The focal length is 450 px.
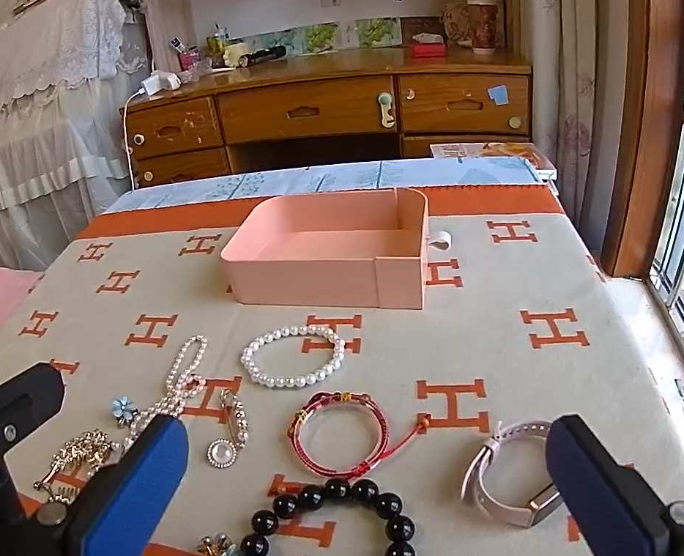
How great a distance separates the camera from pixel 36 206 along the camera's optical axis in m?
1.332

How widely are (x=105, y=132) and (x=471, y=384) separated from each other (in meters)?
1.417

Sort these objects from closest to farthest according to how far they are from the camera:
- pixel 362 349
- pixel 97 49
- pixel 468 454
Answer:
pixel 468 454 → pixel 362 349 → pixel 97 49

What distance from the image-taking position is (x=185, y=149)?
1.233m

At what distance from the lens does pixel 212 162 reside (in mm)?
1251

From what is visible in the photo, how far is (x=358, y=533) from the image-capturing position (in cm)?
21.3

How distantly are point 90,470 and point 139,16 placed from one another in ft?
5.028

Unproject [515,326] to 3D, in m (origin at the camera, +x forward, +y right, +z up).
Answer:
(0.326, 0.134, -0.037)

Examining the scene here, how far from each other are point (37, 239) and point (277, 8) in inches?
48.86

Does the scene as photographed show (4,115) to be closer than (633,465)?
No

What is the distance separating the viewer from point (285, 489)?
0.239 m

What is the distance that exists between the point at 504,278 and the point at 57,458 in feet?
1.311

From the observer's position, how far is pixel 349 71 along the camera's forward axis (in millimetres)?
1032

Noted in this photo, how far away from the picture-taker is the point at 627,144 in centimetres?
75.8

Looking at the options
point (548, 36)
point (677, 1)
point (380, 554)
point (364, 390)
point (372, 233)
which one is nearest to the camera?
point (380, 554)

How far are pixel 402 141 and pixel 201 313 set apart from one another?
2.817ft

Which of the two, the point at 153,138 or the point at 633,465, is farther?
the point at 153,138

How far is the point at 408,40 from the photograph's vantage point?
4.643ft

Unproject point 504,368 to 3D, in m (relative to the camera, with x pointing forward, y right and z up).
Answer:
(0.294, 0.113, -0.063)

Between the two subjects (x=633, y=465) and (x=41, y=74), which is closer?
(x=633, y=465)

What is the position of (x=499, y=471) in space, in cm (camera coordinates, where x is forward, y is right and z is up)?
(22.9, 9.0, -11.1)

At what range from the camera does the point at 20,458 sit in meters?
0.271

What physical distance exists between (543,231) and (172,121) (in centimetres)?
111.3
